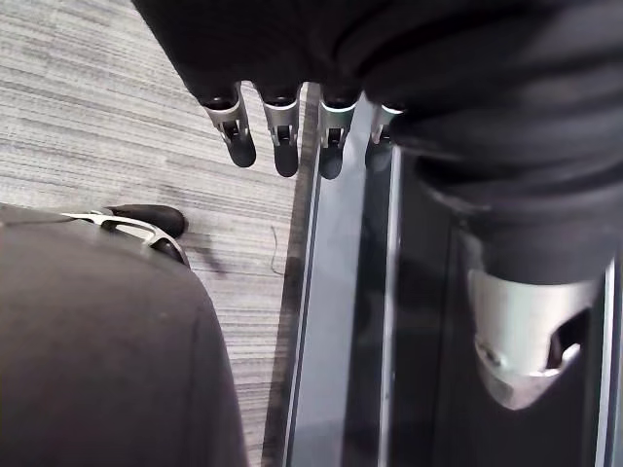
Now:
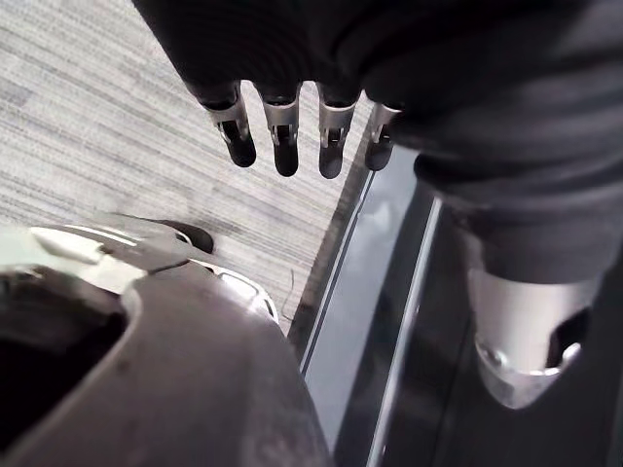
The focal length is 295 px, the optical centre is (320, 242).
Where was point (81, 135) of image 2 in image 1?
[8, 134]
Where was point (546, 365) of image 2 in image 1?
on the gripper
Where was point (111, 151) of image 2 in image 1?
[45, 143]
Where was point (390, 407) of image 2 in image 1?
[391, 329]
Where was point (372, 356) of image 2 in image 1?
[366, 287]
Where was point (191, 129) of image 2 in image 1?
[124, 101]
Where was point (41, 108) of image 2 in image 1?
out of view
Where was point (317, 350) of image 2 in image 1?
[313, 293]
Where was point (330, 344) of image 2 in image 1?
[324, 285]
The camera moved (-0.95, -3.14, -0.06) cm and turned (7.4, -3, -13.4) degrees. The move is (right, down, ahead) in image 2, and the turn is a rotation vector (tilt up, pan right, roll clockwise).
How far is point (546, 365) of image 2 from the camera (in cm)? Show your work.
Match in image 1: it moves with the camera, so can't triangulate
Depth by eye ≈ 8.4 cm
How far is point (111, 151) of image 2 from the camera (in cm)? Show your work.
Match in image 1: (45, 143)
Lens distortion: small
Without the rotation = (45, 143) rotated by (-7.4, 3, 13.4) degrees = (107, 133)
Shift in y = 133 - 151 = -18 px
Pixels from centre = 133 - 242 = -109 px
Depth = (focal length * move down - pixels from centre * move ahead) / shift = (295 * (-3.14) - (-109) * (-0.06)) / (-18) = (-926.3 - 6.54) / (-18) = -932.84 / (-18) = 51.8 cm
